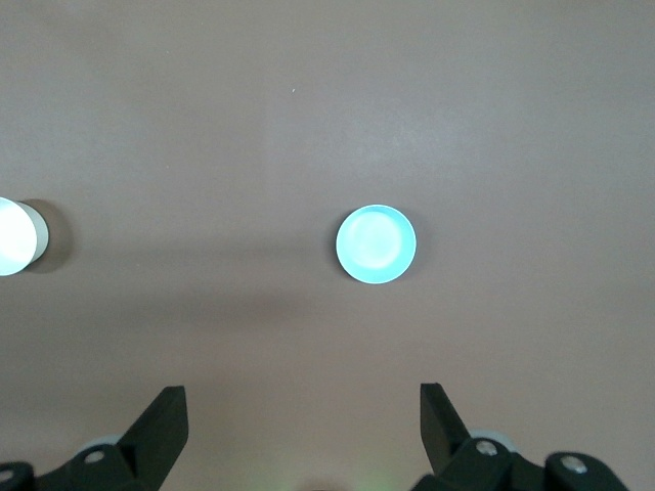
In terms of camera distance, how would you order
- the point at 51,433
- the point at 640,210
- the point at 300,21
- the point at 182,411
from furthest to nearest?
the point at 51,433, the point at 640,210, the point at 300,21, the point at 182,411

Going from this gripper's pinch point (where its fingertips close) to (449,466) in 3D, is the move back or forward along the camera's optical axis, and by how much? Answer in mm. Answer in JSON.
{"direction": "back", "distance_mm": 65}

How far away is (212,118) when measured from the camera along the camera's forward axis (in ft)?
1.980

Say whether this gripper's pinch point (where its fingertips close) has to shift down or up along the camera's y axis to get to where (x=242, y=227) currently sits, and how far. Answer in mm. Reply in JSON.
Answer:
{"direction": "up", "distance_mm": 91}

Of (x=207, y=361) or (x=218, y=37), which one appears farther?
(x=207, y=361)

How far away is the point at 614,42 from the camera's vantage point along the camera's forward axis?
23.08 inches

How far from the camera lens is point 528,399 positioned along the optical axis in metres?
0.677

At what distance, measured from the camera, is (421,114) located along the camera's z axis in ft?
1.977

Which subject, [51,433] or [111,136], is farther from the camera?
[51,433]

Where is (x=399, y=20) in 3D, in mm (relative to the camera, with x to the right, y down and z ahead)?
(103, -335, 581)

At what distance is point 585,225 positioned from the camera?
63.0 centimetres

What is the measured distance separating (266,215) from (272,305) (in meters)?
0.148

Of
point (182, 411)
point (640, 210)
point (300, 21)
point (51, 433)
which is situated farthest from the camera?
point (51, 433)

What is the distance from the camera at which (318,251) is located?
0.637 metres

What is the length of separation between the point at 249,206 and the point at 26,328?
431mm

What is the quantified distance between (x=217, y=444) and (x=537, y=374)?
56.7 centimetres

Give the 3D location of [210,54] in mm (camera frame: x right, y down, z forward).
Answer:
(-179, -288, 588)

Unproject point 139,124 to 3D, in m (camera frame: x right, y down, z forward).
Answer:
(-0.292, -0.189, 0.604)

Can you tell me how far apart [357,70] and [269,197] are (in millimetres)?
235

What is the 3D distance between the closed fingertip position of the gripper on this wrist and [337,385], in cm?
53.9

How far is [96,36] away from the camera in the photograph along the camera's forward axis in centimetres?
58.4

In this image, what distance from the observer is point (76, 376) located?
0.669 meters

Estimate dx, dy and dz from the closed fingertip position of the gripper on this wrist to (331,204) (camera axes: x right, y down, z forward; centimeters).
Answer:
(1.2, -12.7, 46.1)

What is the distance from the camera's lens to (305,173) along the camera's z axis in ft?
2.024

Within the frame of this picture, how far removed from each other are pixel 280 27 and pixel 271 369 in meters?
0.541

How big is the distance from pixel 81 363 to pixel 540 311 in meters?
0.777
